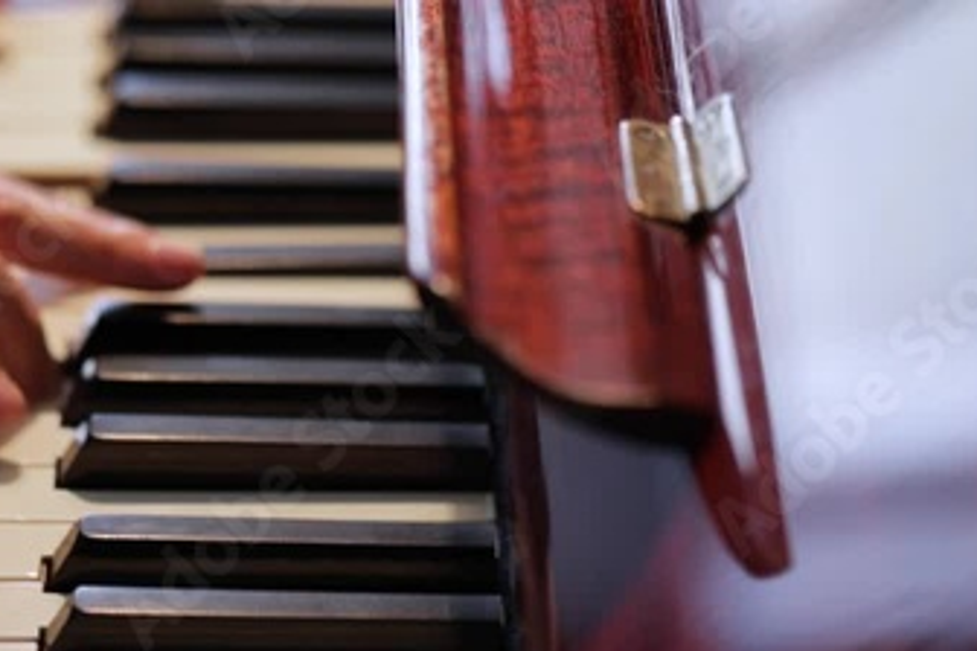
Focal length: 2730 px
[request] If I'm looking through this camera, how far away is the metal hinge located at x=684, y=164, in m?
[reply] about 0.567 m
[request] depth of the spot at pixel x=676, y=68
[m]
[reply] about 0.590 m
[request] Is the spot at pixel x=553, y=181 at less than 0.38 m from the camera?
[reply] no
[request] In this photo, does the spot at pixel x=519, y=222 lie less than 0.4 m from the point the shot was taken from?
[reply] no
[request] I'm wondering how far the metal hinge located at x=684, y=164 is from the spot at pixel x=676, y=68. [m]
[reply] about 0.032 m
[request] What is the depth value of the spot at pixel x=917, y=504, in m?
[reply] about 0.537 m
